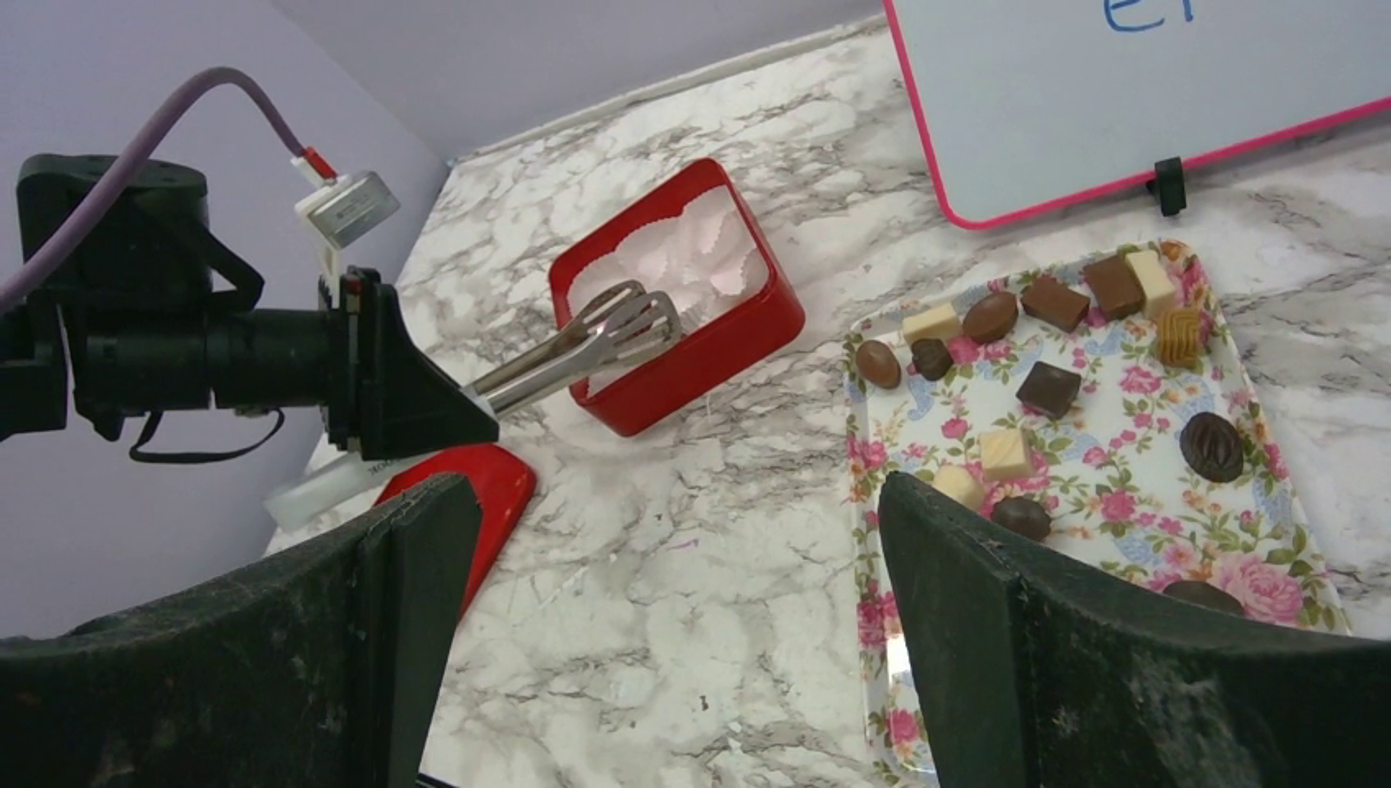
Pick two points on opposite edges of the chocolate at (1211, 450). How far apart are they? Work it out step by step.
Physical size ~ 2.7 cm
Edge pixels: (1193, 469), (1234, 428)
Size in pixels = sqrt((1234 - 1193)**2 + (469 - 428)**2) = 58 px
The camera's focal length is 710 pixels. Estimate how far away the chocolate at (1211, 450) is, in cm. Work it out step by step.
Depth = focal length * physical size / size in pixels = 710 * 2.7 / 58 = 33.1 cm
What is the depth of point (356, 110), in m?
0.95
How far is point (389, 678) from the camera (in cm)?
10.8
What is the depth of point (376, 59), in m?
0.91
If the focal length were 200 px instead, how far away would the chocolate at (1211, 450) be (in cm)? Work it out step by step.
Depth = focal length * physical size / size in pixels = 200 * 2.7 / 58 = 9.3 cm
